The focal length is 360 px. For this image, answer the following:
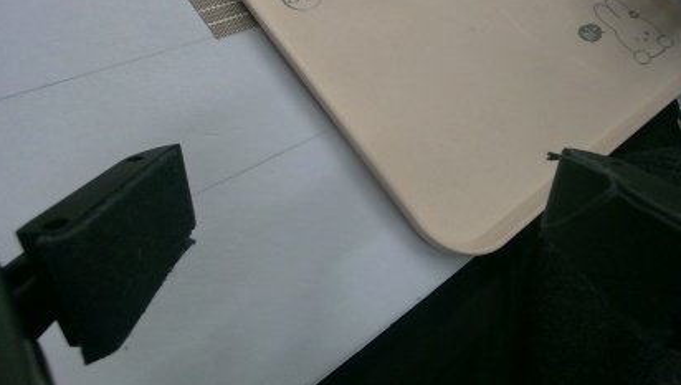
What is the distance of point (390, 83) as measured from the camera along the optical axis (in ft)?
0.774

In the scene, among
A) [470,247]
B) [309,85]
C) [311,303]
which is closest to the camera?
[311,303]

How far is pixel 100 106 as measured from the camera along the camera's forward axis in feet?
0.620

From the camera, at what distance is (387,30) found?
0.256 metres

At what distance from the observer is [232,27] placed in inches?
9.14

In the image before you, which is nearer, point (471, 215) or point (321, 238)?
point (321, 238)

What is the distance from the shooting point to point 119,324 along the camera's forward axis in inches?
2.61

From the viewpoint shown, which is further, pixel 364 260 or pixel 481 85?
pixel 481 85

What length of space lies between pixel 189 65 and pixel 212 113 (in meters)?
0.037

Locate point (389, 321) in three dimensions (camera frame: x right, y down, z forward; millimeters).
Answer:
(24, 63, 175)

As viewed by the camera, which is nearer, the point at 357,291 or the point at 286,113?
the point at 357,291

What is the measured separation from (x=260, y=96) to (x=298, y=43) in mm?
49

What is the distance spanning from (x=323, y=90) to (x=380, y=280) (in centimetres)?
11.9

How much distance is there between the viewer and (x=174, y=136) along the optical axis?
191 mm

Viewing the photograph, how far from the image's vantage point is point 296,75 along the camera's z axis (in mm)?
227

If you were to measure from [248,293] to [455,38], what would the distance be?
231 millimetres

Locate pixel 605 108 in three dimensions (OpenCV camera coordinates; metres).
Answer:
(0.205, -0.065, 0.273)

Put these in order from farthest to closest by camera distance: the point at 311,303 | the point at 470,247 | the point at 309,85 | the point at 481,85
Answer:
the point at 481,85 → the point at 309,85 → the point at 470,247 → the point at 311,303

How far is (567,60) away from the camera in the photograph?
11.27 inches

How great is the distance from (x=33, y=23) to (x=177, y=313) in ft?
0.602

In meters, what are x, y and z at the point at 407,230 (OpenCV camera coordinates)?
(0.037, 0.021, 0.198)

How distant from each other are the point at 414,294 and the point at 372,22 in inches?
7.48

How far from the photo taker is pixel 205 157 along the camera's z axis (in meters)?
0.190
